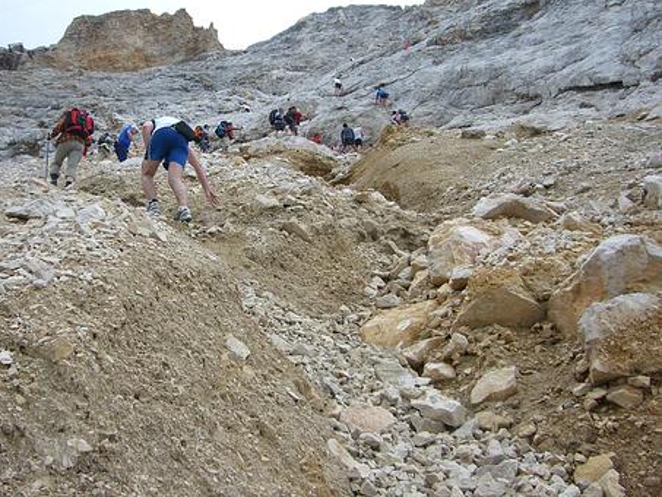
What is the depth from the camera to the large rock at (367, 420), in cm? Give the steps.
Edges: (340, 416), (396, 420)
Real span parallel to the image plane: about 36.5 cm
Apparent span = sqrt((396 - 340)^2 + (420 - 416)^2) = 56 px
Focal length: about 710 px
Distance = focal length * real span / apparent span = 710 * 36.5 / 56 = 462.8 cm
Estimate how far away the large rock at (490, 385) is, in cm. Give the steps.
Edges: (470, 391), (517, 380)
Real span parallel to the image plane: about 33.1 cm
Apparent span = sqrt((517 - 470)^2 + (391 - 380)^2) = 48 px
Distance = focal length * real span / apparent span = 710 * 33.1 / 48 = 489.6 cm
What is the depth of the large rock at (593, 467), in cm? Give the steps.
Edges: (574, 482), (612, 456)
Real span parallel to the image plane: about 25.7 cm
Apparent span = sqrt((612 - 574)^2 + (482 - 456)^2) = 46 px
Distance = focal length * real span / apparent span = 710 * 25.7 / 46 = 396.7 cm
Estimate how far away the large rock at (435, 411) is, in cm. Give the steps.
Edges: (411, 400), (465, 420)
Real span parallel to the image plane: about 38.3 cm
Apparent span = sqrt((465 - 411)^2 + (420 - 400)^2) = 58 px
Distance = focal length * real span / apparent span = 710 * 38.3 / 58 = 468.8 cm
